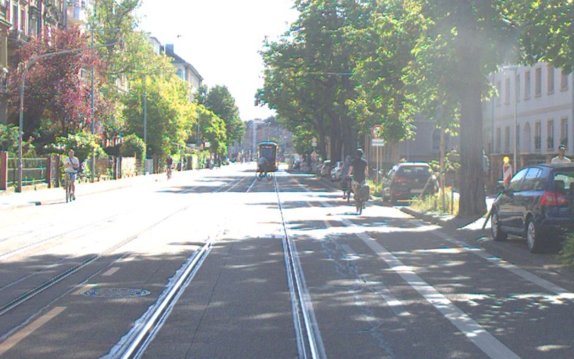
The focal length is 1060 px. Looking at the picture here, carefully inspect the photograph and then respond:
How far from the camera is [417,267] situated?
15135 millimetres

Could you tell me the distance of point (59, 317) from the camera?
10.0 m

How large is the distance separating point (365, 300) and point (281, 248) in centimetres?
647

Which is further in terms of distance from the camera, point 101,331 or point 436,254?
point 436,254

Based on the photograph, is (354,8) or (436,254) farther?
(354,8)

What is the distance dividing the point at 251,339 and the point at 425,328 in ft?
5.63

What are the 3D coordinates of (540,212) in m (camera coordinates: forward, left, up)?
(17.95, -4.30, -0.53)

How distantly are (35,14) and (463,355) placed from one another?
70.4 meters

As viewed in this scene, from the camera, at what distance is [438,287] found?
1297 cm

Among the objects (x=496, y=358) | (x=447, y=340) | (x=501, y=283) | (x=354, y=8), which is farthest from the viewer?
(x=354, y=8)

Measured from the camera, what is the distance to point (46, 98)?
198ft

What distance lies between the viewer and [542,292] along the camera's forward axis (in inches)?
502

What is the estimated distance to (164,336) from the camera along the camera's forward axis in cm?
908

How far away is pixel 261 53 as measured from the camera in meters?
69.4

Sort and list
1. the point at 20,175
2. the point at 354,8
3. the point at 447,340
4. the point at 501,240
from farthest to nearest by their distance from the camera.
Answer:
the point at 354,8 > the point at 20,175 > the point at 501,240 > the point at 447,340

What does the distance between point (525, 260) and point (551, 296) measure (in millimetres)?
4384

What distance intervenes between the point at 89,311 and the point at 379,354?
11.2 feet

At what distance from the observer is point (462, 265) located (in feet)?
51.6

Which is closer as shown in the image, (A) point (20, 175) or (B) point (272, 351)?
(B) point (272, 351)

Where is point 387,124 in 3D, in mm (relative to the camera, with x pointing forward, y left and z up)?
(45437, -4316, 2255)

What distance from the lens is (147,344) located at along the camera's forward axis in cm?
893

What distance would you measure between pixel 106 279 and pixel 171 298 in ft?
6.10

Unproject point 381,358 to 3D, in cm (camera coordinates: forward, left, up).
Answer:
(814, -73, -131)
